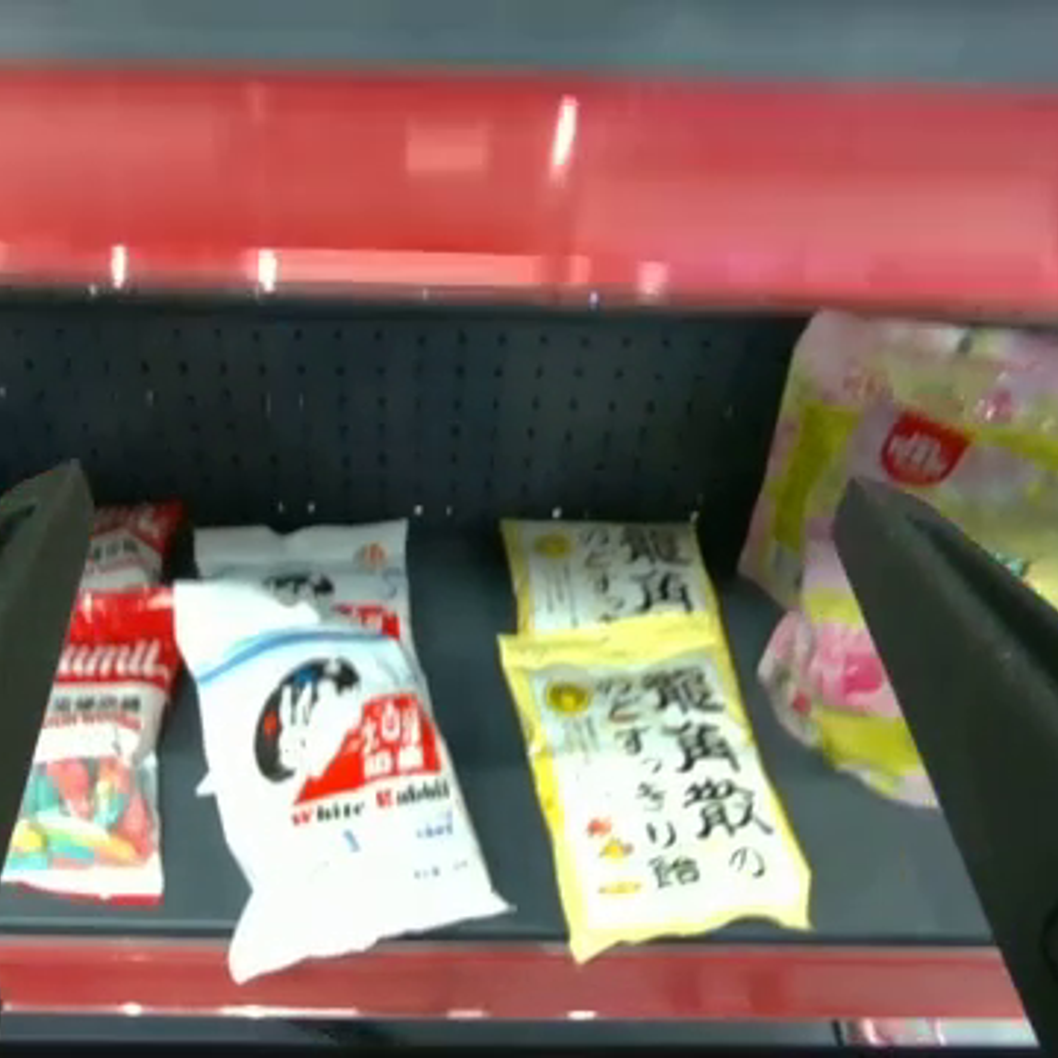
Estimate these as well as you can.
Would the white candy bag near (351, 839) have to move leftward in the picture to reach its centre?
Answer:
No
Moving sideways at a steady speed, the white candy bag near (351, 839) would exit the picture slowest by heading which way, right or left?
Answer:
Right
